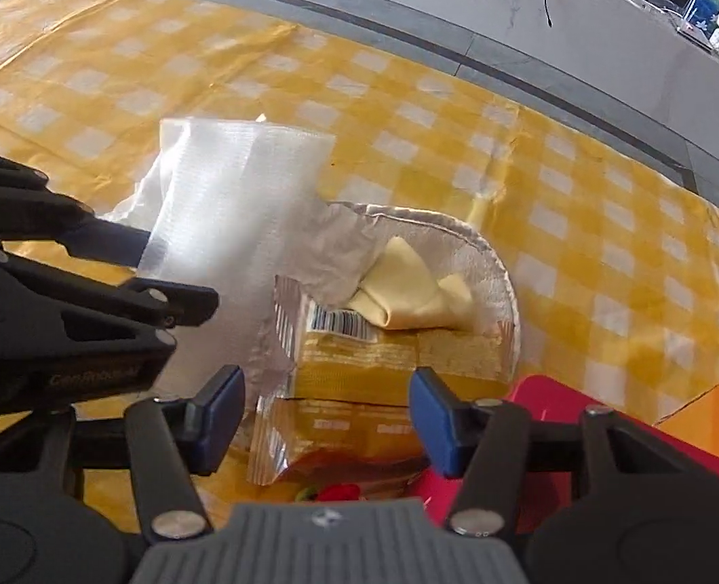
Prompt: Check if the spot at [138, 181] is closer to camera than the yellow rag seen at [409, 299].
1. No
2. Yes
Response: 1. No

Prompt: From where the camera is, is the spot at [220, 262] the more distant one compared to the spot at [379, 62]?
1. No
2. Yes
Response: 1. No

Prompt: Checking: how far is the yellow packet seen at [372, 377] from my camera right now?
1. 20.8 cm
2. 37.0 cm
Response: 1. 20.8 cm

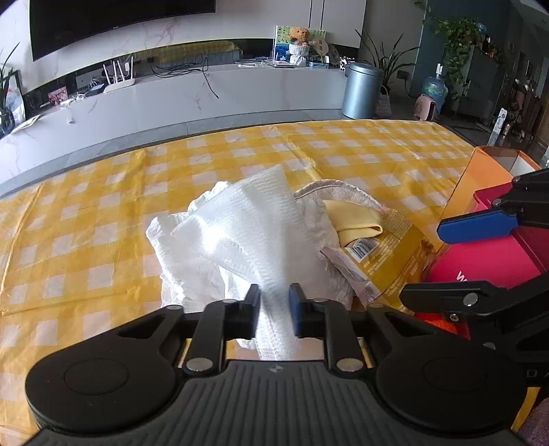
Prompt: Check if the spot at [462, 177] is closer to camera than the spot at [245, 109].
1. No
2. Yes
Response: 2. Yes

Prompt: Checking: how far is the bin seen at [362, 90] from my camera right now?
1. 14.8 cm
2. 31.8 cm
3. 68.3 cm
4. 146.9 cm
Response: 4. 146.9 cm

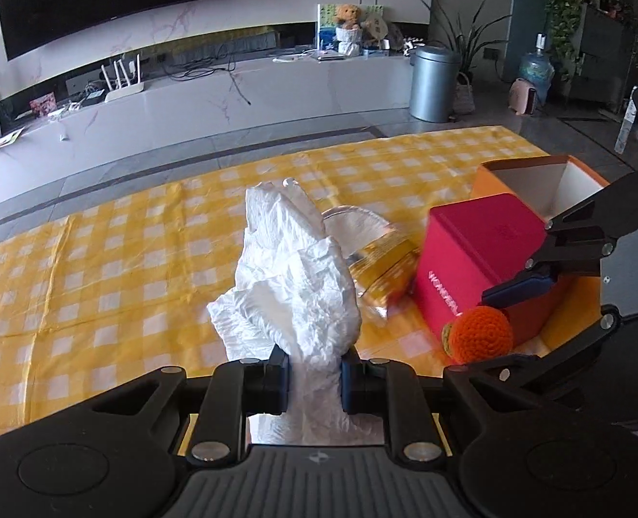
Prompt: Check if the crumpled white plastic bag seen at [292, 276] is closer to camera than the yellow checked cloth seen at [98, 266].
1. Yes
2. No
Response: 1. Yes

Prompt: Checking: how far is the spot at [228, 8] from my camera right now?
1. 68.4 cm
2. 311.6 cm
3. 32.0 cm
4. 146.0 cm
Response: 4. 146.0 cm

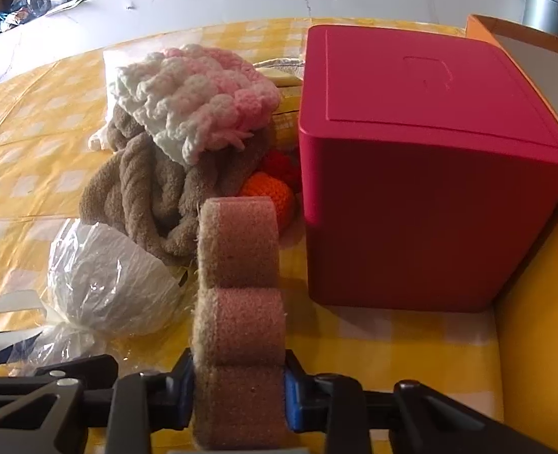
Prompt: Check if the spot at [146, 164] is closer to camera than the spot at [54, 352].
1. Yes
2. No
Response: 2. No

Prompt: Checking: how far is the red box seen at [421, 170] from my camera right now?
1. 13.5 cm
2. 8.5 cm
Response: 1. 13.5 cm

